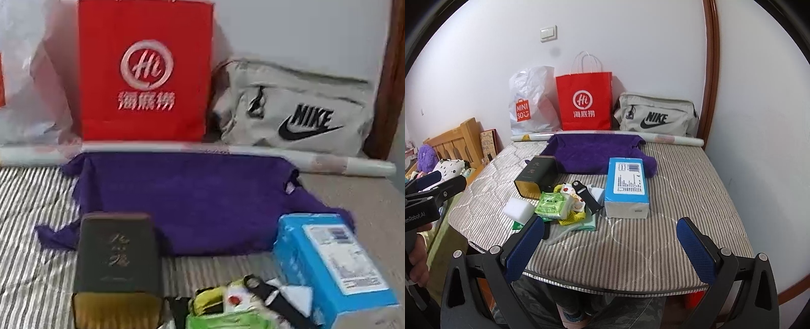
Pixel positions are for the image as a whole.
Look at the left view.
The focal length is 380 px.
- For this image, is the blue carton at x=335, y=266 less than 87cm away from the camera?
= Yes.
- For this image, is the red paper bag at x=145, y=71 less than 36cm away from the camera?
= No.
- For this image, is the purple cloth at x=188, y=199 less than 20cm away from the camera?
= No.
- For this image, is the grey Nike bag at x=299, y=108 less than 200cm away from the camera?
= Yes.
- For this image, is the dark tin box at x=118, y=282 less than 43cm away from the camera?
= Yes.
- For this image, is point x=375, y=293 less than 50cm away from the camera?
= Yes.
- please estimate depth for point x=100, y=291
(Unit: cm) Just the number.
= 28.8
